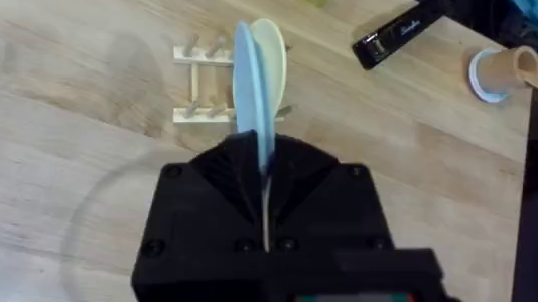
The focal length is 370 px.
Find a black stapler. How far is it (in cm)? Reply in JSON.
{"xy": [400, 29], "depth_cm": 45.0}
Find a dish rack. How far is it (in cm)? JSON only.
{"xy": [194, 83], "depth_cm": 40.9}
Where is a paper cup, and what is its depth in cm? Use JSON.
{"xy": [505, 70], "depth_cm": 51.1}
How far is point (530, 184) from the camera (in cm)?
113.5
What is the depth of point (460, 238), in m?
0.511
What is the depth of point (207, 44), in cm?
42.9
